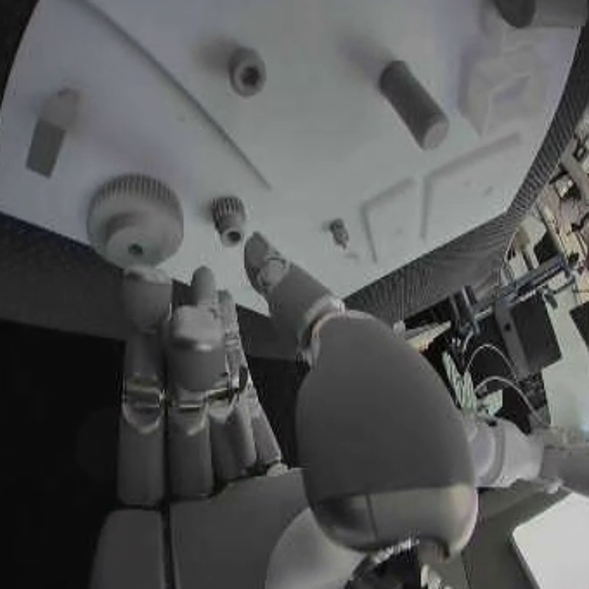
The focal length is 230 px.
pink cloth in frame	no
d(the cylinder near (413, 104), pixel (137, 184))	13.5 cm
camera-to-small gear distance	13.9 cm
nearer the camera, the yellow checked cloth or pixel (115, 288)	no yellow checked cloth in this image
